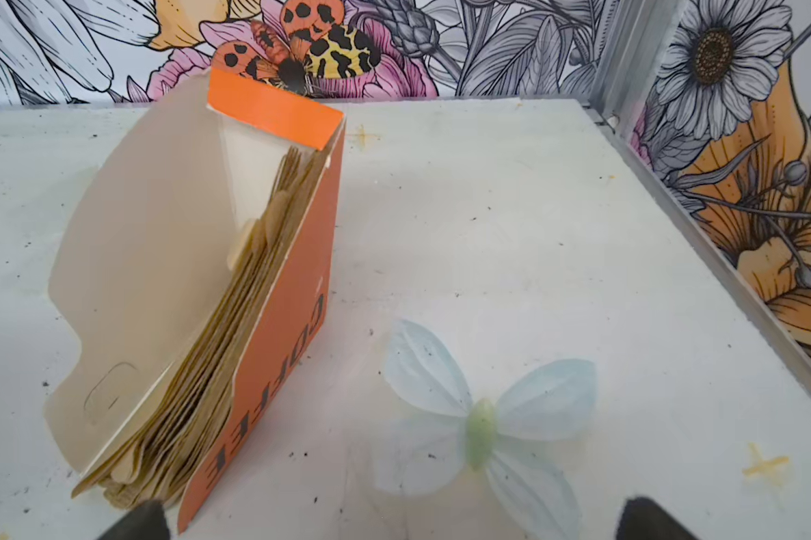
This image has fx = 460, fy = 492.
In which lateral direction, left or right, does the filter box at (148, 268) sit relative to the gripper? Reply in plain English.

In this image, the filter box at (148, 268) sits on the gripper's left.

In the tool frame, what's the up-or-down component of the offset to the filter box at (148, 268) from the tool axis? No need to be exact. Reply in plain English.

The TCP, moving up or down in the tool frame to center on the filter box at (148, 268), needs to go 7 millimeters up.

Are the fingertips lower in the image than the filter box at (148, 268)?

Yes.

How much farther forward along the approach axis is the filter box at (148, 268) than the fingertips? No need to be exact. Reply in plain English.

The axial distance from the jaws to the filter box at (148, 268) is 94 millimeters.

